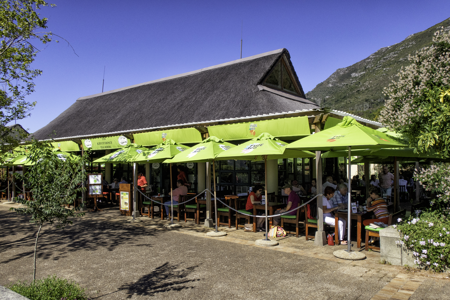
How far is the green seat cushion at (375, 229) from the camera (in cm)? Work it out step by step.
Opposite edges: (365, 226), (382, 229)
True span: about 34.0 cm
Span in pixels = sqrt((382 - 365)^2 + (229 - 226)^2) = 17 px
Focal length: about 310 px
Depth = focal length * true span / span in pixels = 310 * 34.0 / 17 = 620.0 cm
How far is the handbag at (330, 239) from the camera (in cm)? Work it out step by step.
Opposite edges: (333, 232), (332, 245)
True span: about 28.2 cm
Span in pixels = sqrt((333 - 332)^2 + (245 - 232)^2) = 13 px
Depth = focal length * true span / span in pixels = 310 * 28.2 / 13 = 672.5 cm
